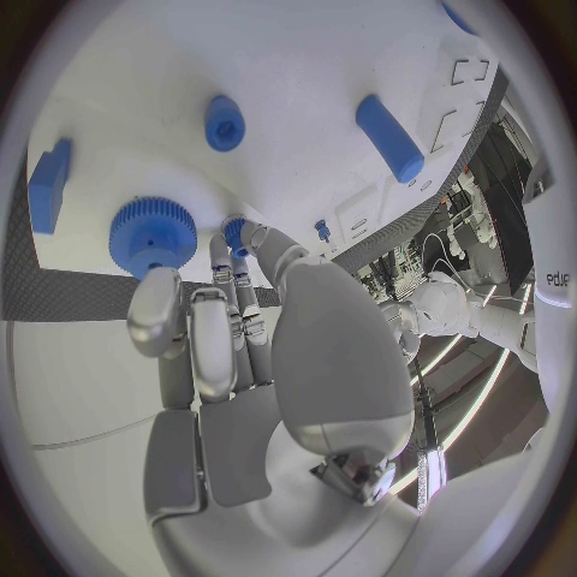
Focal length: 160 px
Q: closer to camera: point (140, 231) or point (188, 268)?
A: point (140, 231)
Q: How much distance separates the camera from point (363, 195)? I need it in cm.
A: 15.1 centimeters
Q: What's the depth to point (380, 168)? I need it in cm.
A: 12.4 centimeters
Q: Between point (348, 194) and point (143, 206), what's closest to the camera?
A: point (143, 206)
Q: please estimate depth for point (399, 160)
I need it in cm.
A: 5.2 centimeters
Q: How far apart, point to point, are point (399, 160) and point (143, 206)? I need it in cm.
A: 12.6 centimeters
